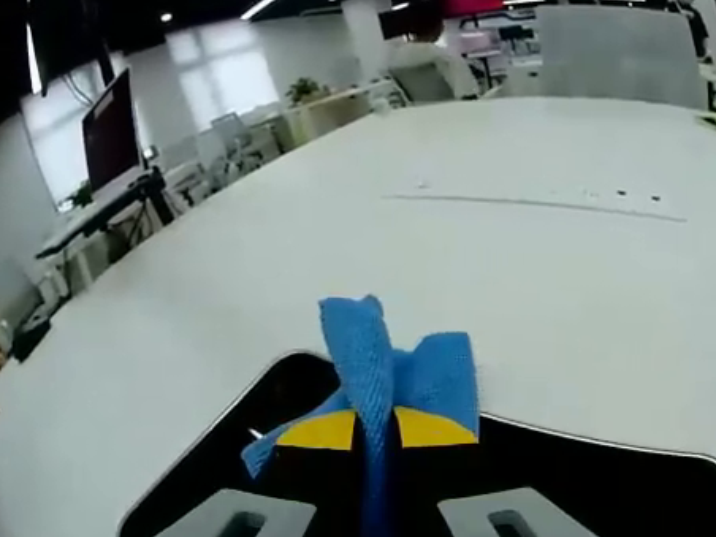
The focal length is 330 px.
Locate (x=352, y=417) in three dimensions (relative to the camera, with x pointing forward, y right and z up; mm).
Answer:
(94, -2, -45)

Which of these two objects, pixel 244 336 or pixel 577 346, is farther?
pixel 244 336

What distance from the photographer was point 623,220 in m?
0.189

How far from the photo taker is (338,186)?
0.421 meters

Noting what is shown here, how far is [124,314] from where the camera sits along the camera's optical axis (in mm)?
297

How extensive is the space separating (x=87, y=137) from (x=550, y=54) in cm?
120.9

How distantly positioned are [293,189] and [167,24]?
185.80 inches

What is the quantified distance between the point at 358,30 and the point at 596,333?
595.6 centimetres

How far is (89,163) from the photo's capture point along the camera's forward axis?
63.4cm

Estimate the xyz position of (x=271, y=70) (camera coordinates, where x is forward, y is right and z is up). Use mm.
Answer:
(4149, -1276, 2908)

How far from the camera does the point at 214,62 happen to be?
3612mm

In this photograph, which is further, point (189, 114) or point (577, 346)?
point (189, 114)

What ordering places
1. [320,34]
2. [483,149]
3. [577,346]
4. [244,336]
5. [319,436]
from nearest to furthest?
1. [319,436]
2. [577,346]
3. [244,336]
4. [483,149]
5. [320,34]

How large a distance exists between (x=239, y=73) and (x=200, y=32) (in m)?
0.905

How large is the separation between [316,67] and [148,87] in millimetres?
2621

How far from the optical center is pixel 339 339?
0.126 m

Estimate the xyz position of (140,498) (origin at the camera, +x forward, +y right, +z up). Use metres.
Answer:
(0.111, -0.111, -0.118)

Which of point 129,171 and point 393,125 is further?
point 393,125

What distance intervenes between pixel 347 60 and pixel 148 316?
5781mm

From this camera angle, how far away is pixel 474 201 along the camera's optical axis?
278mm

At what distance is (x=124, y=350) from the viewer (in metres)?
0.237

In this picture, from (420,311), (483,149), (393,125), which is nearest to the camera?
(420,311)

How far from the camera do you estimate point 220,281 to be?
0.292 metres
